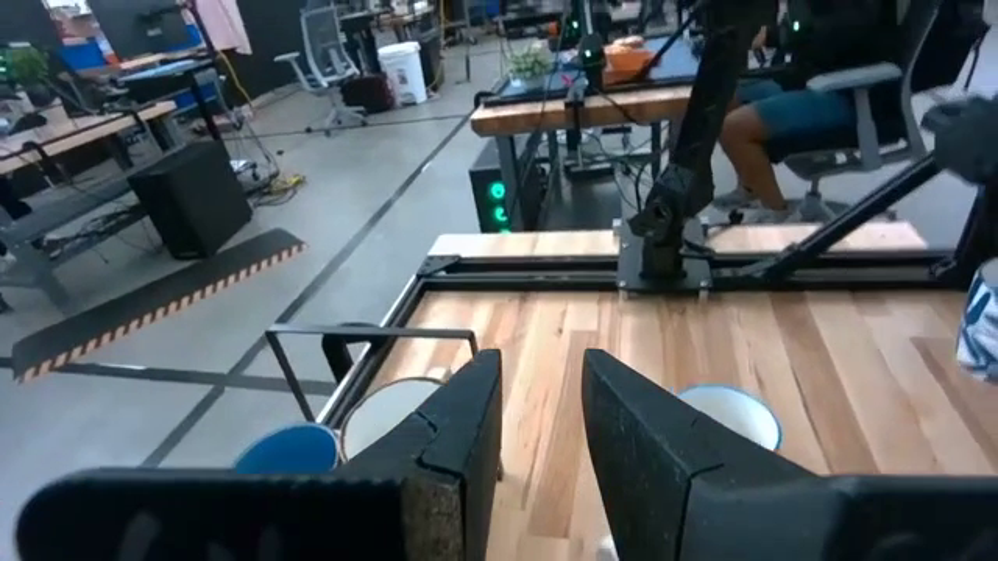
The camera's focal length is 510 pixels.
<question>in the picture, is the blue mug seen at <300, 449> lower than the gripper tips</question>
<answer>Yes.</answer>
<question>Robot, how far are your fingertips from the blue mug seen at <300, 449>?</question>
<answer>Estimated at 35.0cm.</answer>
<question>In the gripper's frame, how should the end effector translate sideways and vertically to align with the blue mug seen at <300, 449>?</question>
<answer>It's 17.0cm left and 20.1cm down.</answer>
